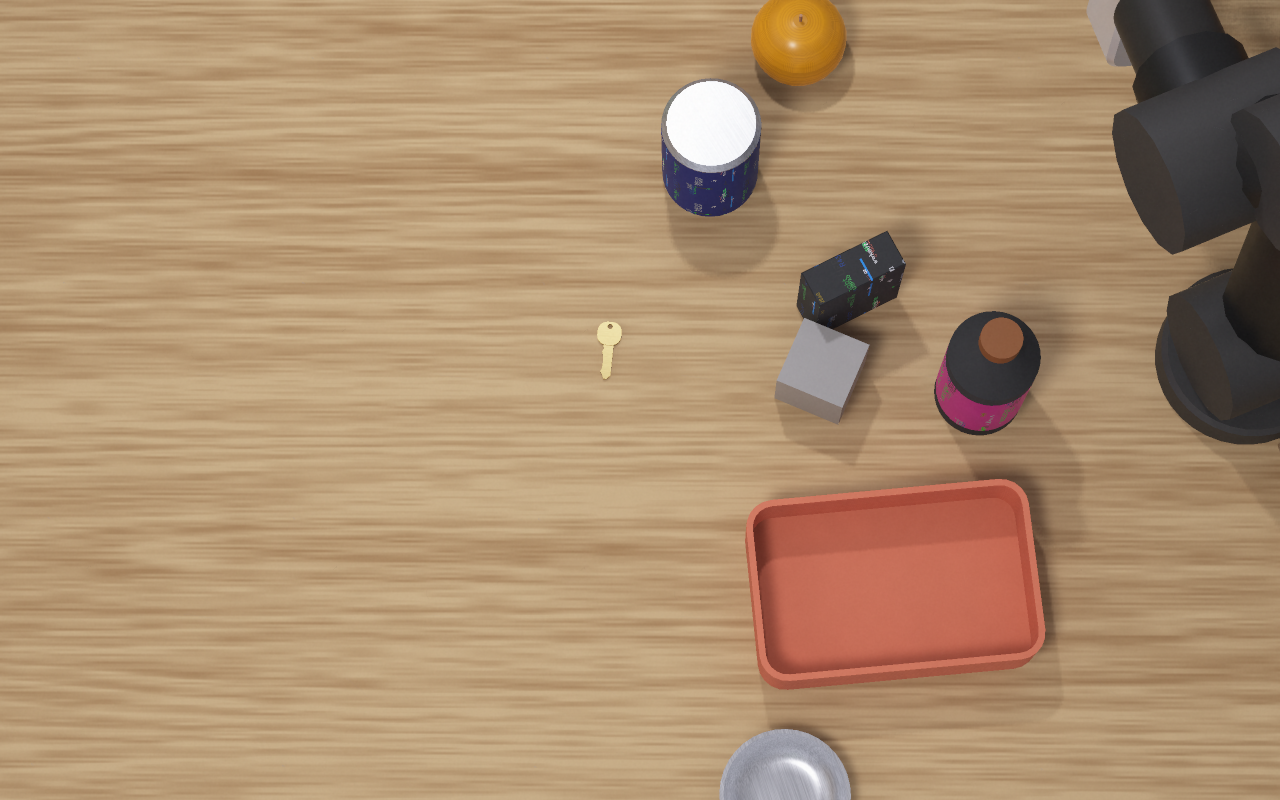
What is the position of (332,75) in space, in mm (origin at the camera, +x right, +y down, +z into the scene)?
(-242, -256, 2019)

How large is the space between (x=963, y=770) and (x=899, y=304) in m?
0.358

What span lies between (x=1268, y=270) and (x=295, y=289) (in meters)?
0.737

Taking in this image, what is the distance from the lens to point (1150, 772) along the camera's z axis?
187.2 cm

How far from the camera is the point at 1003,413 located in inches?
73.94

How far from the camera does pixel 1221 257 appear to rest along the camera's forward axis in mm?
1968

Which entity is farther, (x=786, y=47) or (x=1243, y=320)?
(x=786, y=47)

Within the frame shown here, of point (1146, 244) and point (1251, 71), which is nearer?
point (1251, 71)

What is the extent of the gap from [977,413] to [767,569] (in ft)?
0.639

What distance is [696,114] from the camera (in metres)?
1.888

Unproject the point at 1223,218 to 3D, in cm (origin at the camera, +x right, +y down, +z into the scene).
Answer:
(36.7, -11.4, 161.3)

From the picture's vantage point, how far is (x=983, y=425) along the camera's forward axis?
190.6cm

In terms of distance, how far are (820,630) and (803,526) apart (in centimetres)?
7.9

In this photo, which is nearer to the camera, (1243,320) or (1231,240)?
(1243,320)

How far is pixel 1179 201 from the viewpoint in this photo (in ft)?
5.237

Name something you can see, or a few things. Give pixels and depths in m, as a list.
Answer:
- can [710, 147]: 1.882 m
- key [608, 343]: 1.957 m

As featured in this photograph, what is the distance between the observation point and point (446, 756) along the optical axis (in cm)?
188.4

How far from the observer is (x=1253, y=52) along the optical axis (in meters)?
2.010
